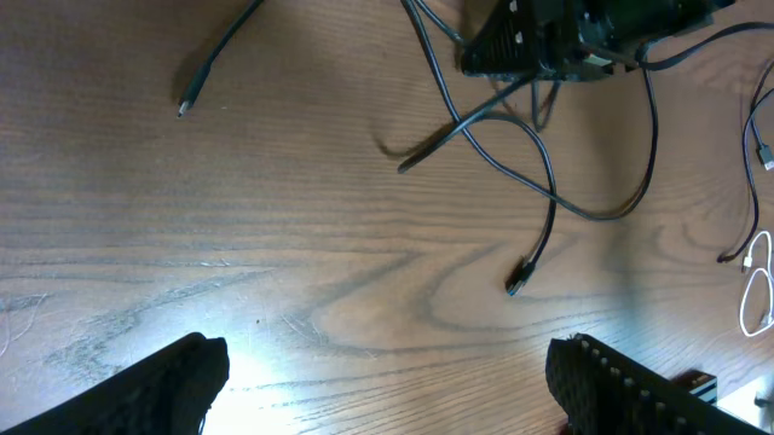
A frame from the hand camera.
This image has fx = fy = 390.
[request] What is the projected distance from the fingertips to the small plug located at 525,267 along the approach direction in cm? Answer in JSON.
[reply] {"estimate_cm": 23.2}
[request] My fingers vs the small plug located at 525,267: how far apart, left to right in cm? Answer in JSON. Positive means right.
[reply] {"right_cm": 12.4}
